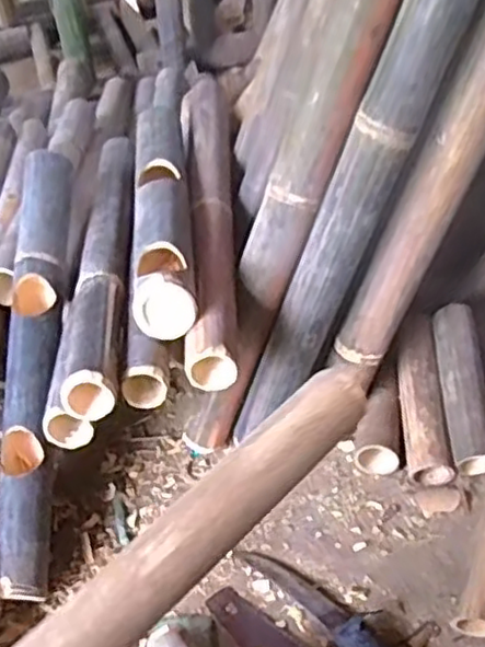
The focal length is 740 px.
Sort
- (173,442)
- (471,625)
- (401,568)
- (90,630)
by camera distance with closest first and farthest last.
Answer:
(90,630)
(471,625)
(401,568)
(173,442)

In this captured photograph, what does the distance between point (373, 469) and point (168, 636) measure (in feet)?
1.266

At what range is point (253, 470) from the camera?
1.619 feet

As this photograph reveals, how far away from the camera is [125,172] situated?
3.738 feet

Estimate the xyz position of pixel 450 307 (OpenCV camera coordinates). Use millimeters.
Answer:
(289, -14, 1099)

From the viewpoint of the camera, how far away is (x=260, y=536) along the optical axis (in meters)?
0.942

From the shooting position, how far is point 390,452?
101.3 cm

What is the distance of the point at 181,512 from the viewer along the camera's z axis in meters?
0.473

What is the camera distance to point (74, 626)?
0.420 meters

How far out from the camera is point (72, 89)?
1.769 metres

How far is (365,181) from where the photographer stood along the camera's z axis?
85.5cm

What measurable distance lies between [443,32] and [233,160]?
41.1cm

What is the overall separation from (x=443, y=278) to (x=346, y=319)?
0.227 metres

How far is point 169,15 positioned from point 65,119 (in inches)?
25.15

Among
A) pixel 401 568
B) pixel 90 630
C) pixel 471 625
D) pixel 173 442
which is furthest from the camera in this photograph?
pixel 173 442

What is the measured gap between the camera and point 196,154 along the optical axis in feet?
3.680

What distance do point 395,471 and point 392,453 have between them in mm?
24

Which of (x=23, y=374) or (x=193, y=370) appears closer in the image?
(x=193, y=370)

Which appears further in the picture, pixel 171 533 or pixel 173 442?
pixel 173 442

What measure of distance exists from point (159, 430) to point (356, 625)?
1.466 feet

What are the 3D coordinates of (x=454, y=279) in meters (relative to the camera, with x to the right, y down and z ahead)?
(0.306, -0.053, 1.153)

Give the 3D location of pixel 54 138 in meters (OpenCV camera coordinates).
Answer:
(-0.337, -0.313, 1.407)

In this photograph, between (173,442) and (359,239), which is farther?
(173,442)
